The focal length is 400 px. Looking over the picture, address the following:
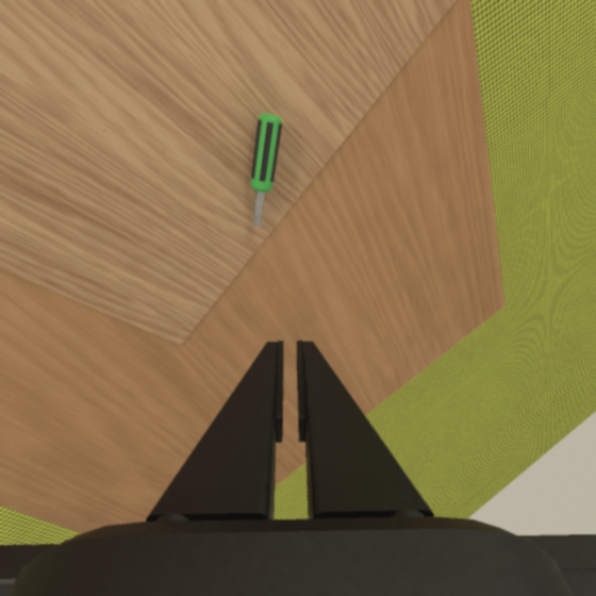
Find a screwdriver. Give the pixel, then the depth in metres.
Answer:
(264,161), 0.331 metres

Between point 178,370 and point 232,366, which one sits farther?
point 232,366

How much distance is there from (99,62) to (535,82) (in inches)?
71.88

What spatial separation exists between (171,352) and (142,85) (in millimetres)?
245

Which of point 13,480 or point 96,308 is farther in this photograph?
point 13,480

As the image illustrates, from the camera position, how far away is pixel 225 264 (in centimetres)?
38.5

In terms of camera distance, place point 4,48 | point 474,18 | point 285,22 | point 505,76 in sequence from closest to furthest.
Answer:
point 4,48, point 285,22, point 474,18, point 505,76

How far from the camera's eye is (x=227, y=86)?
0.310 meters

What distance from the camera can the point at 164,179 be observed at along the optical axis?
0.323 meters

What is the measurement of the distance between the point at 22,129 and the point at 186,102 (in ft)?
0.369

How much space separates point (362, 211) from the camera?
0.430 m

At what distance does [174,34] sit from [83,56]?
0.206 feet

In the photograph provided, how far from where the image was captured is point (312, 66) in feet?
1.085

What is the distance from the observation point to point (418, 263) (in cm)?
51.2

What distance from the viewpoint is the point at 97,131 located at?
0.286 m

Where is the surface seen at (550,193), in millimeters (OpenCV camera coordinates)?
(1251, -519, 1960)

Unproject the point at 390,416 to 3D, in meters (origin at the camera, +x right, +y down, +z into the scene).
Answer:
(0.539, 0.695, 2.320)

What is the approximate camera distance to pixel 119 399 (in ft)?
1.346
